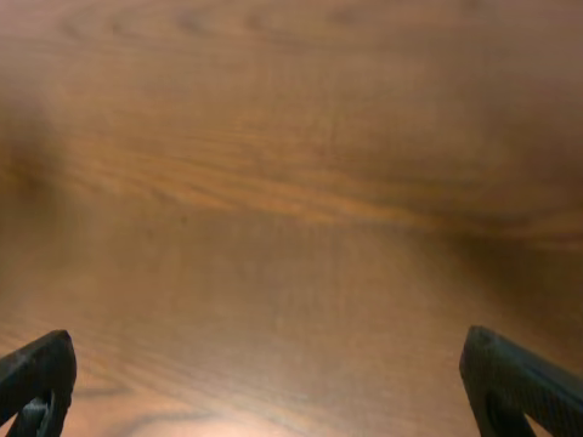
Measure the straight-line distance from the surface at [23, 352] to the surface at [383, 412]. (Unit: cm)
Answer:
~27.9 centimetres
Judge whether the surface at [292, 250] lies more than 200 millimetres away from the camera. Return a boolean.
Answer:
true
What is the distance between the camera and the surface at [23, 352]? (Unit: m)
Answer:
~0.075 metres
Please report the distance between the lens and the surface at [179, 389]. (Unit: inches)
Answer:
~13.0 inches
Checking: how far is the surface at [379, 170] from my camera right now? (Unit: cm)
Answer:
~36.9 centimetres
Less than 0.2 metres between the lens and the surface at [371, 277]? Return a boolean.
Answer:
false
